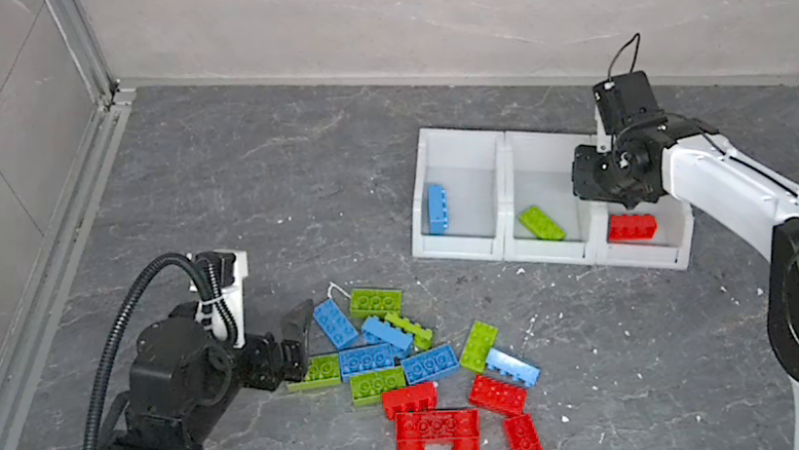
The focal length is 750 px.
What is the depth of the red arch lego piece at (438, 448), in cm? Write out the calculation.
True size ≈ 9.1 cm
Edges: (397, 448), (478, 448)
Apparent size = 478 − 397 = 81 px
Depth = focal length × true size / apparent size = 750 × 9.1 / 81 = 84.3 cm
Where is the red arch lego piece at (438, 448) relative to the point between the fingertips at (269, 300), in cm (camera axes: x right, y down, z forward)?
18.6, 17.9, 3.9
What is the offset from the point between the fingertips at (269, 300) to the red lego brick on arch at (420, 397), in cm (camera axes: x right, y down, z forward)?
16.6, 12.4, 5.1
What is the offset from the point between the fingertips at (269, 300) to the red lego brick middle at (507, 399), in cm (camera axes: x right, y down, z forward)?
26.9, 12.6, 5.2
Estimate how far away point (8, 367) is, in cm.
98.0
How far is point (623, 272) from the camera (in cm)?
100.5
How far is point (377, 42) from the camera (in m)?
1.208
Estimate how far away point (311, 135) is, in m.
1.163
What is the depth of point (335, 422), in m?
0.879
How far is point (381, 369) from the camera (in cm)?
90.7
